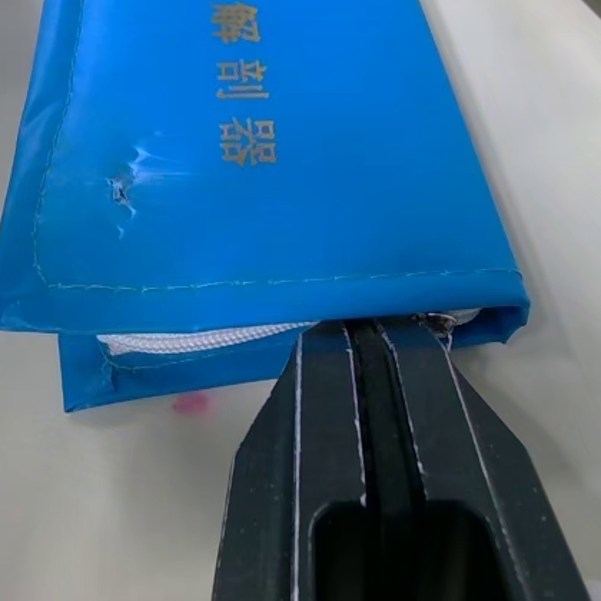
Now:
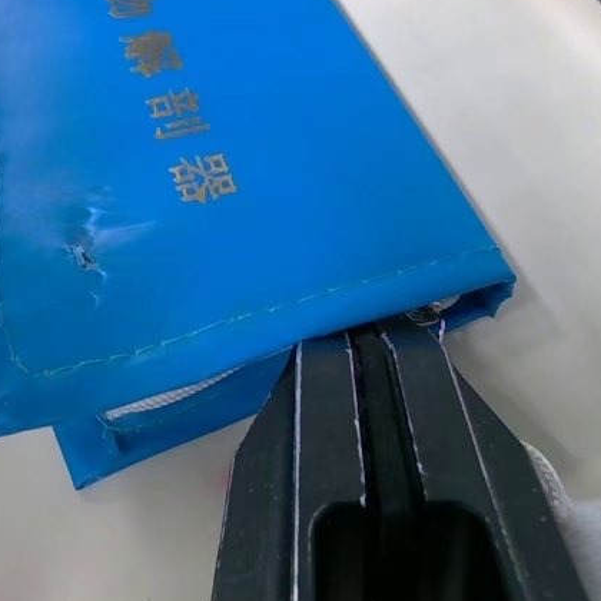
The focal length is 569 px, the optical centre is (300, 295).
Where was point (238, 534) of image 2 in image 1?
on the gripper
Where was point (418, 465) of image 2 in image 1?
on the gripper
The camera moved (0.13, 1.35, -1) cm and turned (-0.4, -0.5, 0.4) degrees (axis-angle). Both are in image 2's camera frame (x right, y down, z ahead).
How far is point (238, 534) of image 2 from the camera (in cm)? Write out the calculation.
Same point in image 1: it moves with the camera, so can't triangulate
Depth ≈ 5.7 cm
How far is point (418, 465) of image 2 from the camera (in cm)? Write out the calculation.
Same point in image 1: it moves with the camera, so can't triangulate
Depth ≈ 5.9 cm
